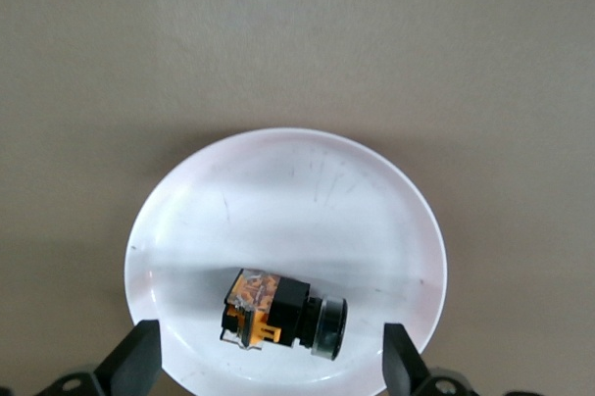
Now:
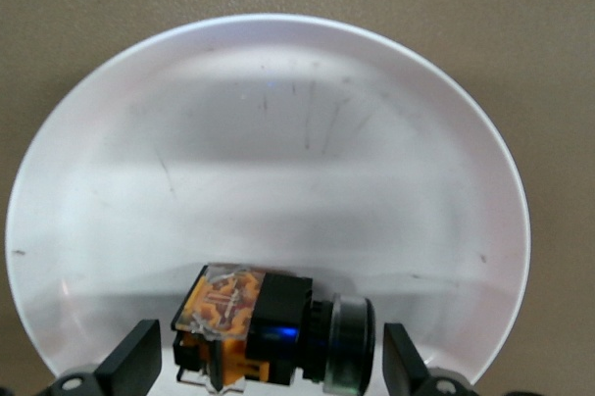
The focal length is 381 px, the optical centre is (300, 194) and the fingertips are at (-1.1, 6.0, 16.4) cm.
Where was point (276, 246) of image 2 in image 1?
[288, 260]
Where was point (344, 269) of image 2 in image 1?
[331, 279]
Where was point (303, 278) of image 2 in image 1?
[304, 283]
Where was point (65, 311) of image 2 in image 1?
[148, 289]
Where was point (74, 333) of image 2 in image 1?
[151, 305]
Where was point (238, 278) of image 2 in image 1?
[263, 279]
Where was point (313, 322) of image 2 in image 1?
[309, 308]
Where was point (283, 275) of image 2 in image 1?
[292, 280]
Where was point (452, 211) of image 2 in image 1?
[401, 249]
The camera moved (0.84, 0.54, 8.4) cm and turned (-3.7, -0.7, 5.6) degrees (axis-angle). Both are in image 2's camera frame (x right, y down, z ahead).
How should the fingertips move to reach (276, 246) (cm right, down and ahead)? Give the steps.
Match in image 1: (288, 260)
Lens distortion: small
With the camera's turn undone = (288, 260) rotated by (3.7, 0.7, -5.6) degrees = (298, 236)
Parallax in x = 298 - 276 = 22 px
Pixels from centre = 298 - 300 = -2 px
Depth = (focal length * move right - pixels from centre * move ahead) / parallax = (381 * 0.84 - (-2) * 8.4) / 22 = (320.04 - (-16.8)) / 22 = 336.84 / 22 = 15.3 cm
Right of the camera = (x - centre x) * depth / focal length = (276 - 300) * 15.3 / 381 = -1.0 cm
Down from the camera = (y - centre y) * depth / focal length = (246 - 194) * 15.3 / 381 = 2.1 cm
From the fingertips = (right, down, depth) - fingertips = (-1.0, 2.1, 15.3) - (-1.1, 6.0, 16.4) = (0.1, -3.9, -1.1) cm
Would the fingertips close on that exact spot? no
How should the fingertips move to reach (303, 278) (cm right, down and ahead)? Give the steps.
Match in image 1: (304, 283)
Lens distortion: small
With the camera's turn undone = (304, 283) rotated by (3.7, 0.7, -5.6) degrees = (316, 256)
Parallax in y = 256 - 278 = -22 px
Pixels from centre = 256 - 194 = 62 px
Depth = (focal length * move down - pixels from centre * move ahead) / parallax = (381 * 0.54 - 62 * 8.4) / (-22) = (205.74 - 520.8) / (-22) = -315.06 / (-22) = 14.3 cm
Right of the camera = (x - centre x) * depth / focal length = (303 - 300) * 14.3 / 381 = 0.1 cm
Down from the camera = (y - centre y) * depth / focal length = (278 - 194) * 14.3 / 381 = 3.2 cm
From the fingertips = (right, down, depth) - fingertips = (0.1, 3.2, 14.3) - (-1.1, 6.0, 16.4) = (1.2, -2.8, -2.1) cm
Would the fingertips close on that exact spot? no
